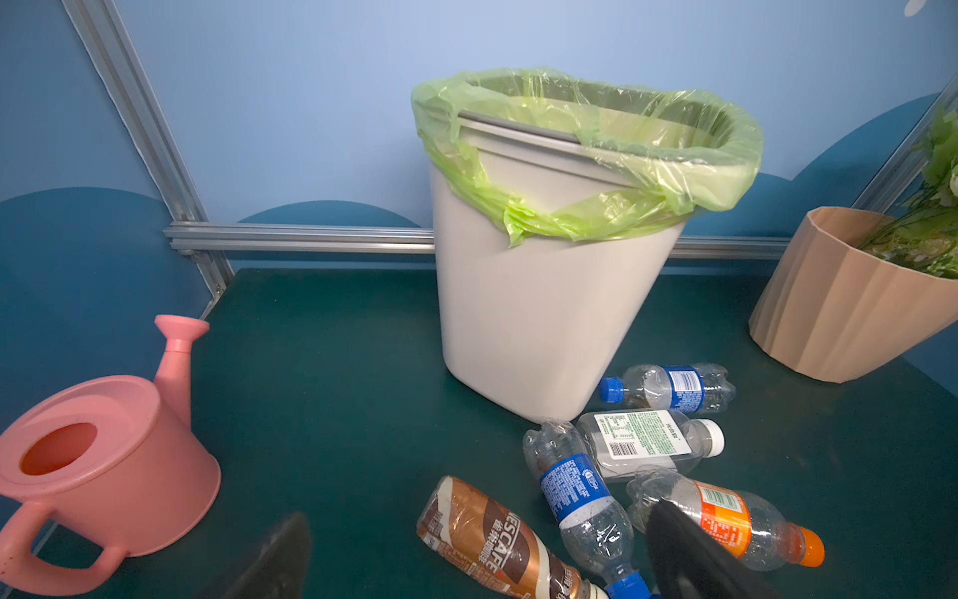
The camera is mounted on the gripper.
Which of the pink watering can at pixel (108,466) or the white label at pixel (636,433) would a ball rolled straight from the camera at constant speed hit first, if aimed at each in turn?
the pink watering can
If the two were slid sideways, each keeping its distance from the camera, until they overlapped in the picture, which of the pink watering can at pixel (108,466) or the white label at pixel (636,433) would be partly hidden?
the white label
In a Ken Burns effect going from the pink watering can at pixel (108,466) to the white label at pixel (636,433), does the view drift left or right?
right
